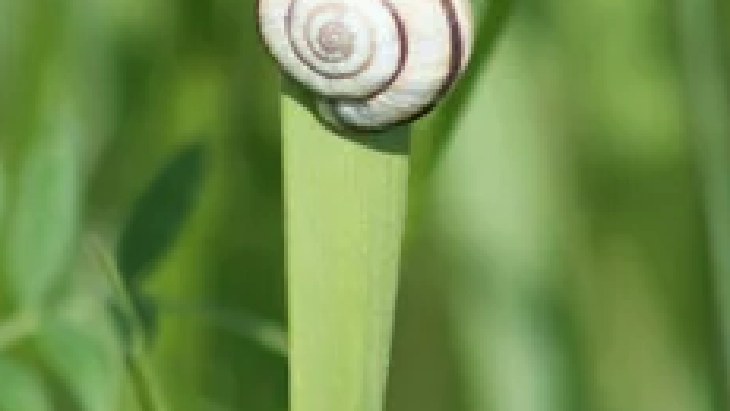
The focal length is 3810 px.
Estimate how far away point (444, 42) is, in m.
0.291
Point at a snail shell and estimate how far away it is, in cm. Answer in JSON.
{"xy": [365, 20], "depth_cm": 28.0}
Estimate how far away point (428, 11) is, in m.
0.288
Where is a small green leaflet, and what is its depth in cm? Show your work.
Pixel: (45, 216)
Opposite edges: (30, 305), (61, 124)
Span in the image = √((61 − 30)² + (305 − 124)²) = 184 px
Physical span ≈ 1.5 cm
Distance = focal length × physical span ÷ span in the image = 3810 × 1.5 ÷ 184 = 31.1 cm
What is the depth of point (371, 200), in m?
0.258
